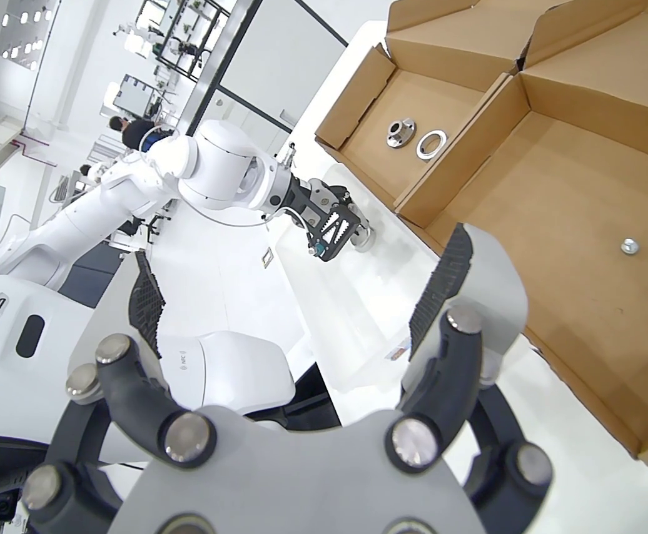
1. What distance is there between the surface at [597, 454] and the surface at [464, 335]?
approximately 31.3cm
2. What's the camera depth reading for the surface at [500, 130]?
approximately 37.7cm
3. Camera-to-surface at [30, 366] range?
approximately 35.4cm
4. How far away from the viewer does the surface at [612, 215] sit?
approximately 29.0cm
5. Okay, the surface at [222, 92] versus the surface at [464, 335]: which one's closer to the camera?
the surface at [464, 335]
6. What's the depth of the surface at [597, 454] in this frame?
approximately 26.3cm
7. If I'm looking through this camera, how far away is the surface at [38, 181]?
approximately 465.6cm
